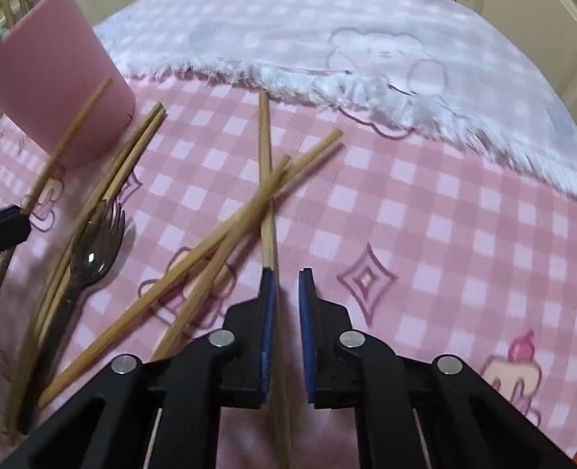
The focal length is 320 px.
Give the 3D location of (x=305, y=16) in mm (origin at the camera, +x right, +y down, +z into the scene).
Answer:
(14, -165, 201)

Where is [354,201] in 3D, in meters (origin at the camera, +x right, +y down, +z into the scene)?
(0.031, -0.015, 0.146)

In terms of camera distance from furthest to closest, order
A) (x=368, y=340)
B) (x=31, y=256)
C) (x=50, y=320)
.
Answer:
(x=31, y=256), (x=50, y=320), (x=368, y=340)

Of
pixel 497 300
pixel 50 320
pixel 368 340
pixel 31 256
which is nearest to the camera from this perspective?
pixel 368 340

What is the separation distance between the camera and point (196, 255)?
142 millimetres

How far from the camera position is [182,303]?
140 mm

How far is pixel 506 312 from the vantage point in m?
0.117

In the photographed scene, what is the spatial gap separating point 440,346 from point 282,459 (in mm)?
81

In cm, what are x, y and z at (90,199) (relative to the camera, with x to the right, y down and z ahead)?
(-12.2, -1.8, 16.8)

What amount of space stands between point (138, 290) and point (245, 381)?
0.097 m

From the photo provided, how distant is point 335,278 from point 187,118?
0.131 meters

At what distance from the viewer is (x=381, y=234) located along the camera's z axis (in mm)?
139

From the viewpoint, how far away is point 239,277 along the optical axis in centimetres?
14.2

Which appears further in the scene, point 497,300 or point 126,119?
point 126,119

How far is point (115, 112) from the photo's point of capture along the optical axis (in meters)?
0.175

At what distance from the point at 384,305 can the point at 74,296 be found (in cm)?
16.2

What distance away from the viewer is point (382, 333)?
124 millimetres

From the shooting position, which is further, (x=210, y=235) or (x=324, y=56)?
(x=324, y=56)

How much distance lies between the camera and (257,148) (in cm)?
16.4

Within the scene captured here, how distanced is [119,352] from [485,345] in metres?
0.171

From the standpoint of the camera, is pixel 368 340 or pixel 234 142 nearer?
pixel 368 340

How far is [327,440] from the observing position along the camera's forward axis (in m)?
0.111
